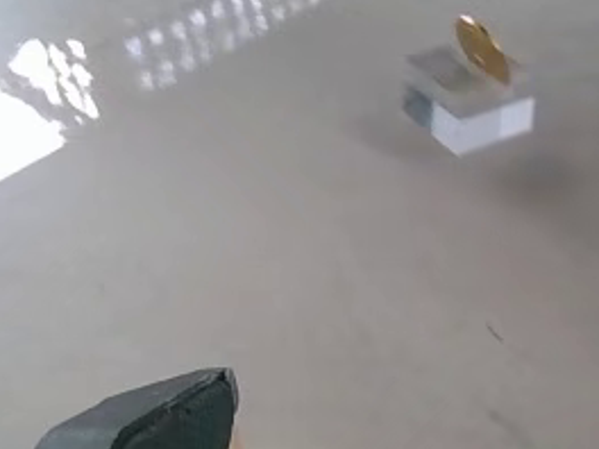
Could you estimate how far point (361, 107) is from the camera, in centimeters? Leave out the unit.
27.7
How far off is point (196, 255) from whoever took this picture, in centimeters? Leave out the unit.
22.7
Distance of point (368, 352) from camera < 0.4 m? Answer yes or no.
Yes.
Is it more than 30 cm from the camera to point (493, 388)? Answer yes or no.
No.
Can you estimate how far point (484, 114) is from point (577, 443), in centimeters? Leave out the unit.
11.4
